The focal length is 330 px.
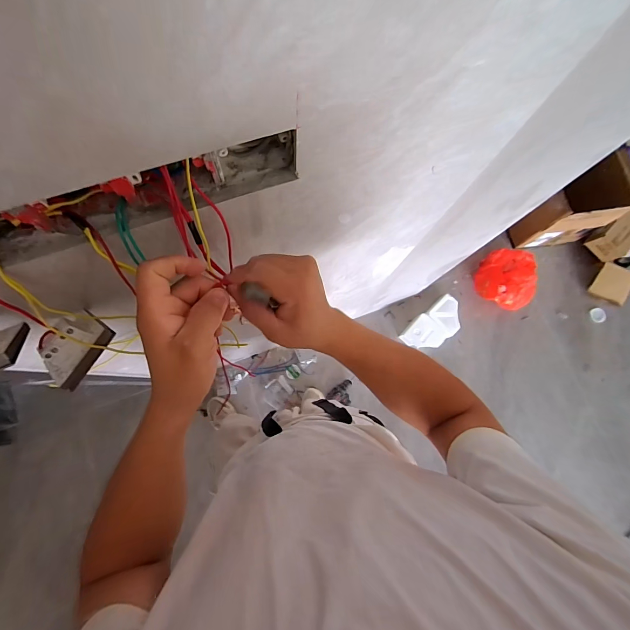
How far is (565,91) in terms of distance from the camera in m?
0.377

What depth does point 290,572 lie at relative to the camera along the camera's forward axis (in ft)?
0.799

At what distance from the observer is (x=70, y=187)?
239 mm

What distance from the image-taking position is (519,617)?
0.206m

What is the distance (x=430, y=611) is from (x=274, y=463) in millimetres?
255

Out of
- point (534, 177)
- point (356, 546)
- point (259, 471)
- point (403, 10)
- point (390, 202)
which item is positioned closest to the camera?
point (403, 10)

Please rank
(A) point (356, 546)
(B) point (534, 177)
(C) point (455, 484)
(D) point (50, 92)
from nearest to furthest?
(D) point (50, 92) → (A) point (356, 546) → (C) point (455, 484) → (B) point (534, 177)

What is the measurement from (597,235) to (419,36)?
5.813ft

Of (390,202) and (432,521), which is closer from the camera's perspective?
(432,521)

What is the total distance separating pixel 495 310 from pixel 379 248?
1.249 metres

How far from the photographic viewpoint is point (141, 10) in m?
0.151

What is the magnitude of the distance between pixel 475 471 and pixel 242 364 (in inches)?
50.30

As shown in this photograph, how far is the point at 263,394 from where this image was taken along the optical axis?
1.536m

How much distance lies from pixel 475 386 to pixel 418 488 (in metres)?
1.496

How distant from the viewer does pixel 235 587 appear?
24.7 cm

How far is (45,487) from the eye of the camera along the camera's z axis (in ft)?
4.806

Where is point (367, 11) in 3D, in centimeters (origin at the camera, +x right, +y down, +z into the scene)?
(3.1, -18.5, 19.5)

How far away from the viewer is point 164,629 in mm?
242

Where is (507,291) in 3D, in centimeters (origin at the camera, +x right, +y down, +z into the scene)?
(82.1, -10.5, 144.4)

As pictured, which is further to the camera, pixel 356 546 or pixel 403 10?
pixel 356 546

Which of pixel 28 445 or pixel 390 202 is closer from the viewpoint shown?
pixel 390 202

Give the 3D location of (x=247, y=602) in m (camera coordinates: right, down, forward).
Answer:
(-0.047, 0.197, 0.230)

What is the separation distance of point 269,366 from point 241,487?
3.663 feet
